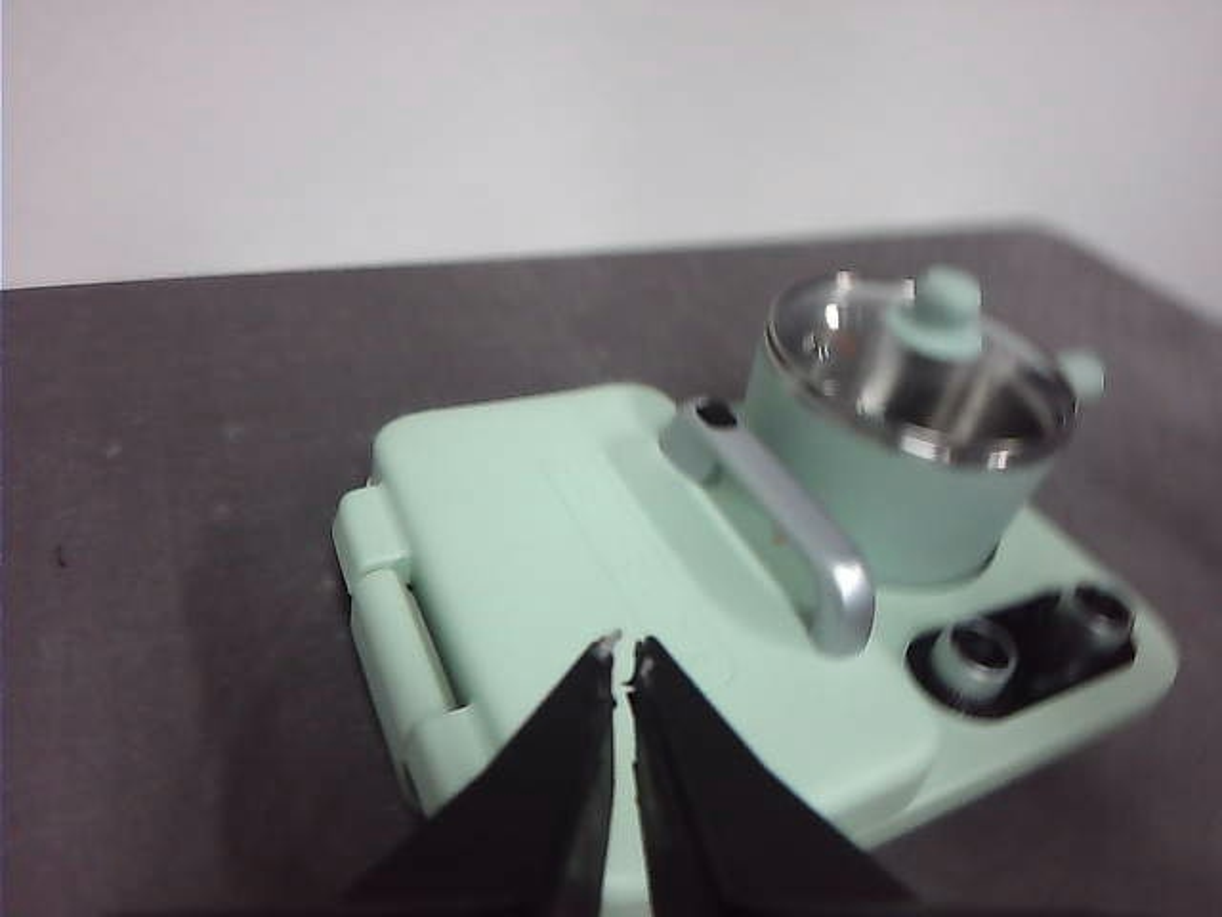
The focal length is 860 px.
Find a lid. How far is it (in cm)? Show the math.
Pixel: (902, 358)
Edges: (790, 287), (1070, 433)
Size in pixels = sqrt((1070 - 790)^2 + (433 - 287)^2) = 316 px
Actual size ≈ 16.0 cm
Depth = focal length * actual size / size in pixels = 860 * 16.0 / 316 = 43.5 cm
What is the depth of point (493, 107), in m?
0.688
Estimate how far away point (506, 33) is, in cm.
65.7
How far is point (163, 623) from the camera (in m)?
0.415
